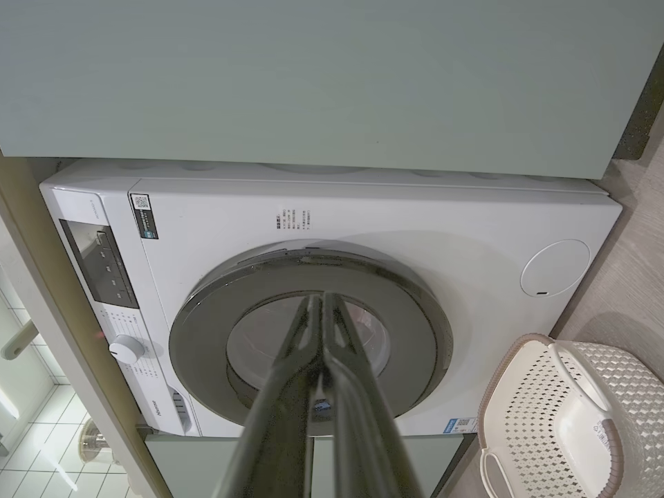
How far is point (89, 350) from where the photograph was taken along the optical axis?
0.581m

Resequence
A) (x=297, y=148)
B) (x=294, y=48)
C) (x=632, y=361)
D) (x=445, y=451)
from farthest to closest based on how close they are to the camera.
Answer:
(x=445, y=451) → (x=632, y=361) → (x=297, y=148) → (x=294, y=48)

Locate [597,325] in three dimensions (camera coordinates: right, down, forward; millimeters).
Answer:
(439, 127, 563)

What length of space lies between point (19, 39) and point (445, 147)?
503mm

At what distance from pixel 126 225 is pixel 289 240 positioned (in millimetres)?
235

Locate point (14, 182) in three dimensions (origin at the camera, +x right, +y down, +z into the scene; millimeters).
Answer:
(-441, -93, 437)

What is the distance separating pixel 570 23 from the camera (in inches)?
14.35

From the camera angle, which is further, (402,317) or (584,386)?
(402,317)

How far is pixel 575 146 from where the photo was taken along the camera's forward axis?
44.1 cm

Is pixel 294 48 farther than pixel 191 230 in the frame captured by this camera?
No

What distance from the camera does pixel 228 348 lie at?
0.605 meters

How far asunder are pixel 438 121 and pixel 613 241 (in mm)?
373

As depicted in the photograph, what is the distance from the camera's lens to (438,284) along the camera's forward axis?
542 millimetres

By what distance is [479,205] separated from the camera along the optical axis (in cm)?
46.9

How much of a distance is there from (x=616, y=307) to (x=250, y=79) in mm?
627

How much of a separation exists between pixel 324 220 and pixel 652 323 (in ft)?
1.584

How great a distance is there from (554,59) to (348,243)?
1.071ft

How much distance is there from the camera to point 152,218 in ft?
1.510

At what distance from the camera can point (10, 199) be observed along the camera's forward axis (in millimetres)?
433

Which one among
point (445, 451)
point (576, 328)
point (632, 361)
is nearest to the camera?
point (632, 361)

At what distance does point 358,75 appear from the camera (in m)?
0.375

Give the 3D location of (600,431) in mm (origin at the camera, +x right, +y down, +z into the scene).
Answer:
(433, 295, 541)
